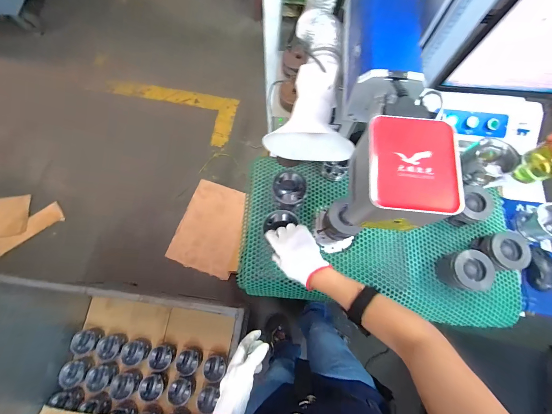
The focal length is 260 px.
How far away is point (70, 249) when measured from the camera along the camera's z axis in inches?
60.00

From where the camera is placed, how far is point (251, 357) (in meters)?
0.480

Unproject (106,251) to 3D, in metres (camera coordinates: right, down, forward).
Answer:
(-1.045, 0.274, 1.584)

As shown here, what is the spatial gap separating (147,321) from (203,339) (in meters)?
0.258

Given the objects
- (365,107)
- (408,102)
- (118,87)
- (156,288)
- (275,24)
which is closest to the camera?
(408,102)

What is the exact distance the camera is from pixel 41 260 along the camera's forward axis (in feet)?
4.786

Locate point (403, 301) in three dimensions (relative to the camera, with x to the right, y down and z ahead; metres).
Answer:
(0.321, 0.238, 0.649)

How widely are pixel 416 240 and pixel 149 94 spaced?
181.0cm

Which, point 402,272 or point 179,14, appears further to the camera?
point 179,14

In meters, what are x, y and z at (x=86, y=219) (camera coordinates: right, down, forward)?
(-1.162, 0.079, 1.580)

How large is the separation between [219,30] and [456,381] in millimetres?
2465

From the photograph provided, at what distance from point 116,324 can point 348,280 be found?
112.9 centimetres

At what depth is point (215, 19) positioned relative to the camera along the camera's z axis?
2.030 meters

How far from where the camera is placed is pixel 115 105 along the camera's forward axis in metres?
1.708

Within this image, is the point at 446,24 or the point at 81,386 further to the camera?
the point at 81,386

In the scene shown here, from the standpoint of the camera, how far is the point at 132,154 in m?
1.716

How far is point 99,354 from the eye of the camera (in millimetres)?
1046

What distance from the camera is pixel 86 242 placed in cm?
155.6

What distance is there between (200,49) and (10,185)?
1.604 metres

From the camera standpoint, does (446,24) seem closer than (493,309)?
Yes

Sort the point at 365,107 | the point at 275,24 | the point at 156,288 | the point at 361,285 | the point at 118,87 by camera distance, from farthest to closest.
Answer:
the point at 118,87 > the point at 156,288 > the point at 275,24 > the point at 361,285 > the point at 365,107

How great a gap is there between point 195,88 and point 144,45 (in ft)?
1.478

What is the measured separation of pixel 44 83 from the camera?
1.625m
